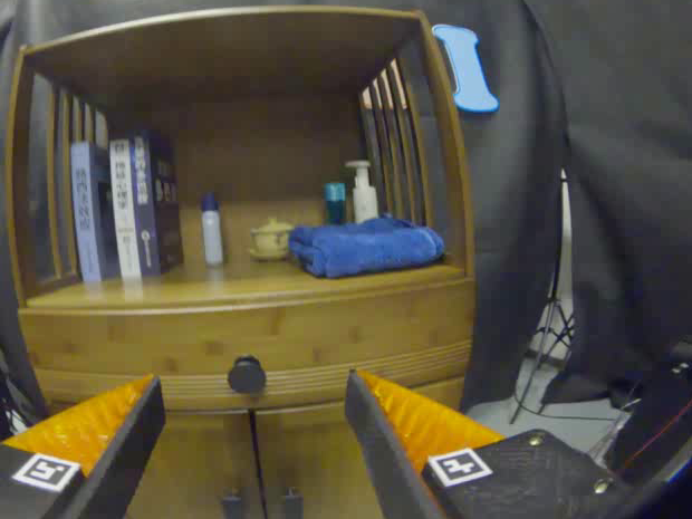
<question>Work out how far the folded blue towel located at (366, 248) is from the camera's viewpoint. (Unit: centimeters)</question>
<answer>45.7 cm</answer>
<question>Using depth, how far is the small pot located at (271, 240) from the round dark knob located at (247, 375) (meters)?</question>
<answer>0.347 m</answer>
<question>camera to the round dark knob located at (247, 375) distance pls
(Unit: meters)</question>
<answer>0.335 m</answer>
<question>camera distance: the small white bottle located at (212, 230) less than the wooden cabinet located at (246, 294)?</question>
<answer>no</answer>
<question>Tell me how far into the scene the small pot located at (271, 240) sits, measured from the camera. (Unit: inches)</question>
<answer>25.0 in</answer>
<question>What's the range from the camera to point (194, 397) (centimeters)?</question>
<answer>36.1 cm</answer>
